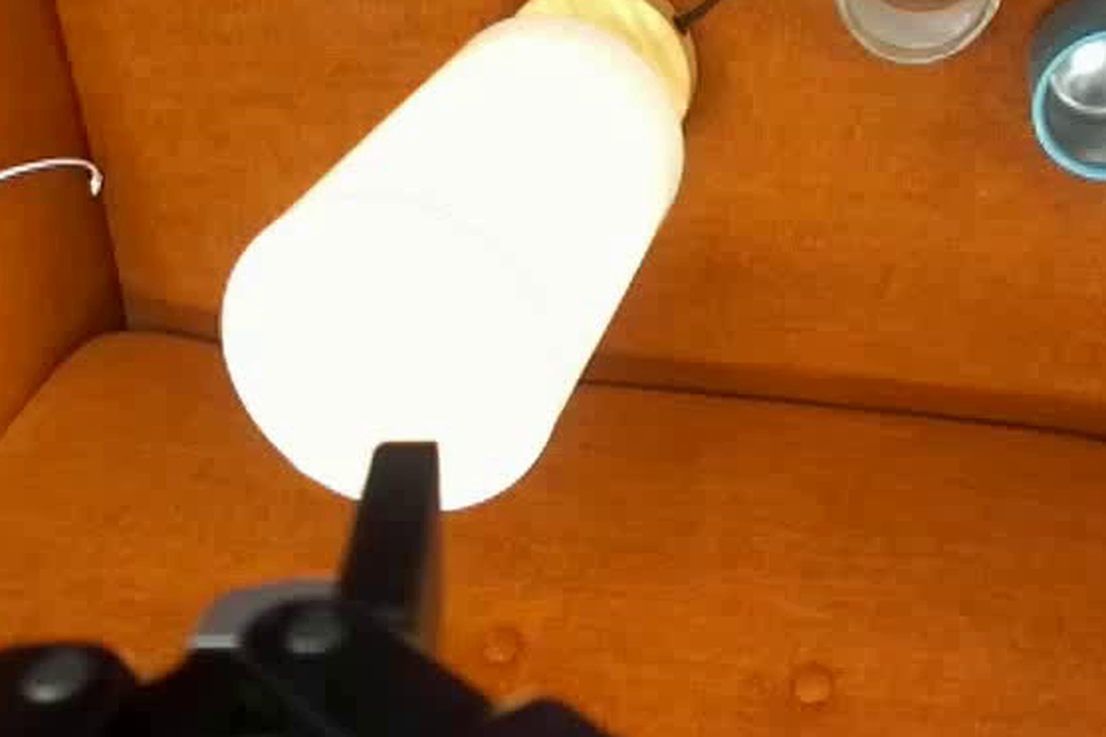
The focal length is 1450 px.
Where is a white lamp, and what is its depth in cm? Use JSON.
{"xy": [425, 292], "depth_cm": 57.6}
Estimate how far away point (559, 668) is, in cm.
87.0
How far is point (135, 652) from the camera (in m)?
0.90
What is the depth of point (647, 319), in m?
1.01
